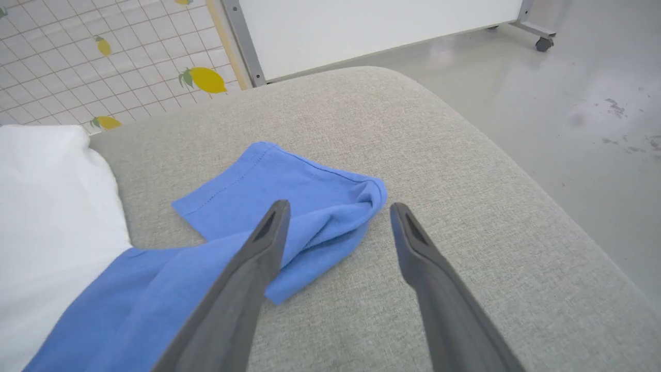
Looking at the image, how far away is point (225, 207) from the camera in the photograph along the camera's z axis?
196 millimetres

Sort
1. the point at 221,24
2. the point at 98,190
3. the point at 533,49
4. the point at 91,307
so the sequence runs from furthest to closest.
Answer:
1. the point at 533,49
2. the point at 221,24
3. the point at 98,190
4. the point at 91,307

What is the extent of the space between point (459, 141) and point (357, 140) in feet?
0.311

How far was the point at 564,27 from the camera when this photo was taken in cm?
113.9

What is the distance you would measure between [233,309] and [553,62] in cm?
139.8

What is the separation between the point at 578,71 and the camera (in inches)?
36.19

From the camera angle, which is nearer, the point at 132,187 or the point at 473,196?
the point at 473,196

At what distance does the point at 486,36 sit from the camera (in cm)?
120.8

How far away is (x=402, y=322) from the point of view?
0.139m

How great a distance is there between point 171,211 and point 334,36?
0.962m

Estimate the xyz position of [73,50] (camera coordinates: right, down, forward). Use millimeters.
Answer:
(-663, -347, 619)

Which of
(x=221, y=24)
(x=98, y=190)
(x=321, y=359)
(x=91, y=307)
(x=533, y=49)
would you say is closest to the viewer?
(x=321, y=359)

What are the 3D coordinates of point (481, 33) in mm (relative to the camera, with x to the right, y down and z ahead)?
(756, -757, 1242)

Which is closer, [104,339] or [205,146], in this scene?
[104,339]

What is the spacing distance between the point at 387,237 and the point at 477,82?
41.80 inches

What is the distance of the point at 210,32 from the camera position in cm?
68.0

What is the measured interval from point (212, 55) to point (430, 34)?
86.4cm

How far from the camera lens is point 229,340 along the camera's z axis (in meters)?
0.059

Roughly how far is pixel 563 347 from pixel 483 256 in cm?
5.8

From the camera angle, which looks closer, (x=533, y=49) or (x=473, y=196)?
(x=473, y=196)

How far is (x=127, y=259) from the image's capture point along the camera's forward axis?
17.3 centimetres

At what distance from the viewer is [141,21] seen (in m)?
0.621

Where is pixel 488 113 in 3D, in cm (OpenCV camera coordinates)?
(53.7, -24.1, 85.1)
